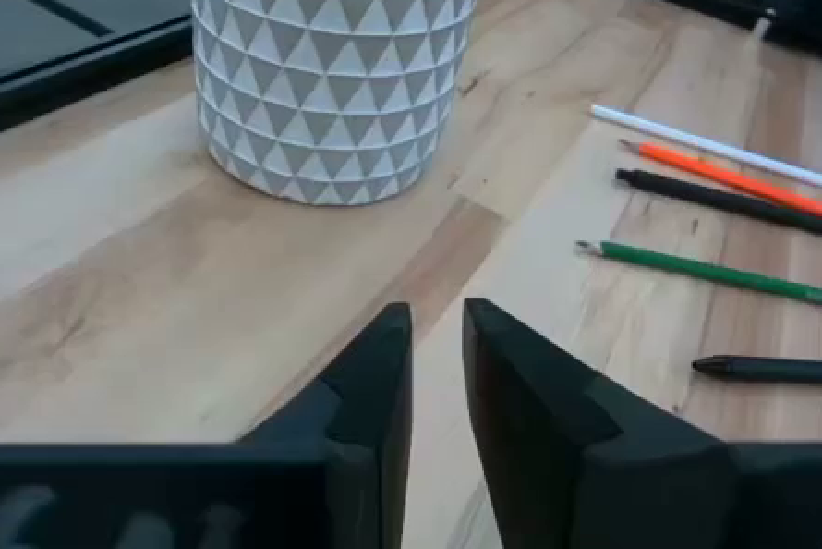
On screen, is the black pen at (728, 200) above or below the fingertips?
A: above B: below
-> A
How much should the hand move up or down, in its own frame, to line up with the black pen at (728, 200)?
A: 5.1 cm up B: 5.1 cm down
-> B
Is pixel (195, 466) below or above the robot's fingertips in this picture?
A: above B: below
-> B
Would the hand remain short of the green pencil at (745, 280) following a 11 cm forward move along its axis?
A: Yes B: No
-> A
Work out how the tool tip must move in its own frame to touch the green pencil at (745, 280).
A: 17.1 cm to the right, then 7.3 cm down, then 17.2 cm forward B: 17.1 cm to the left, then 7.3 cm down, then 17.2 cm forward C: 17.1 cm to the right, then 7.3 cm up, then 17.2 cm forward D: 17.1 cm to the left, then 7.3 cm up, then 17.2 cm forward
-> A
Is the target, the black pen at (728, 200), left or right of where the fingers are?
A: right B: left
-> A
